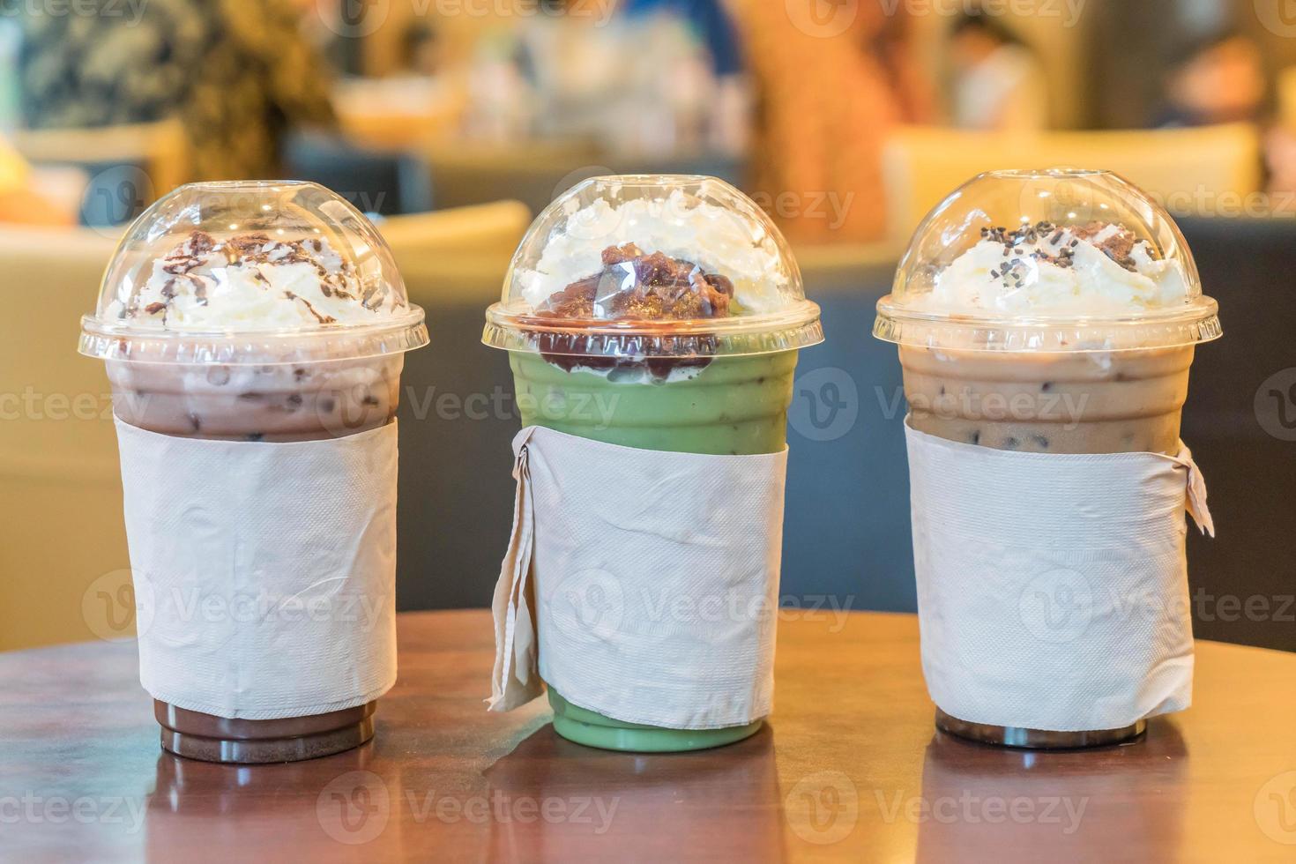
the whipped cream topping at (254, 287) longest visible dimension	3.3 in
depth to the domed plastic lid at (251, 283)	26.1 in
